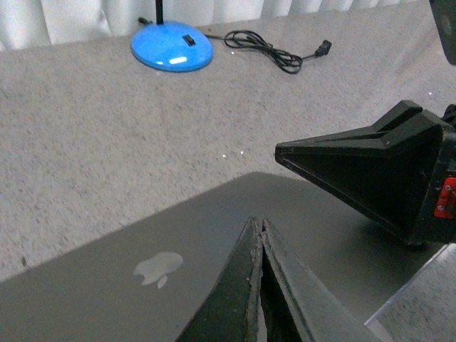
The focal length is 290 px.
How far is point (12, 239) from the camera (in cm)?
25.7
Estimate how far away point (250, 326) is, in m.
0.06
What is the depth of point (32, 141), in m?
0.33
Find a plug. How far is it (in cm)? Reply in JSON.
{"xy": [322, 51], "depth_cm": 58.2}
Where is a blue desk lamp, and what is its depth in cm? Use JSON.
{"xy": [168, 45], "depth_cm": 46.6}
